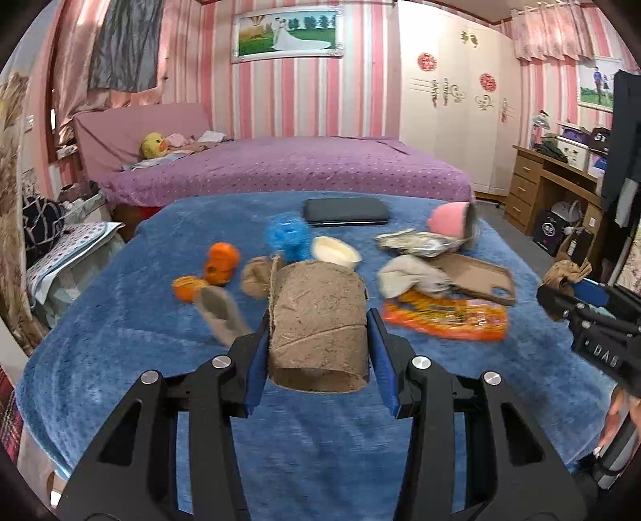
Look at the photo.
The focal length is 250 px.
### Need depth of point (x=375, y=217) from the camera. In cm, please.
42.5 centimetres.

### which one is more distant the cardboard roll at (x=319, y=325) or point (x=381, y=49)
Point (x=381, y=49).

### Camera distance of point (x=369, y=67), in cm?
224.3 centimetres.

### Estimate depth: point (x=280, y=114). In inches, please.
101.6 inches.

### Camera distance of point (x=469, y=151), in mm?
2130 millimetres.

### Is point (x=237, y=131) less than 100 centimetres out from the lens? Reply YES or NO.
NO.

